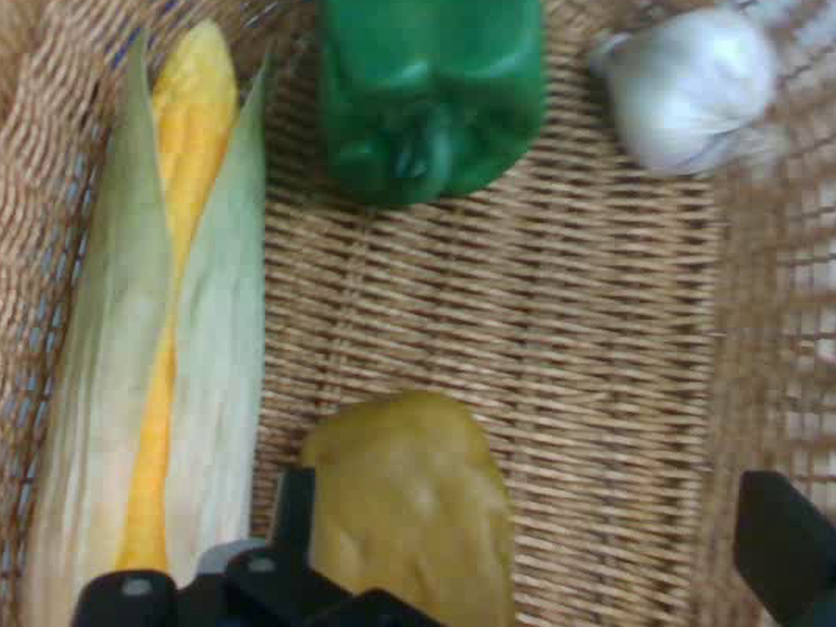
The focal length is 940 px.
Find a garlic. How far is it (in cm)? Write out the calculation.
Location: (690, 86)
Opposite edges: (669, 19), (720, 162)
Apparent span = sqrt((720 - 669)^2 + (162 - 19)^2) = 152 px
Actual span ≈ 4.5 cm
Depth = focal length * actual span / apparent span = 940 * 4.5 / 152 = 27.8 cm
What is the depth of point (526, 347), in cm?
28.3
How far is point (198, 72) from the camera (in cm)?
25.6
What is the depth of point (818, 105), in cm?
28.3
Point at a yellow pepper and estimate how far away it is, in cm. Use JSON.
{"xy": [410, 506], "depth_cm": 23.0}
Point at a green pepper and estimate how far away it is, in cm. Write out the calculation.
Location: (431, 69)
Opposite edges: (320, 81), (545, 74)
Apparent span = sqrt((545 - 320)^2 + (81 - 74)^2) = 225 px
Actual span ≈ 5.6 cm
Depth = focal length * actual span / apparent span = 940 * 5.6 / 225 = 23.4 cm
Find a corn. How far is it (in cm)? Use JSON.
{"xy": [170, 359], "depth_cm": 23.2}
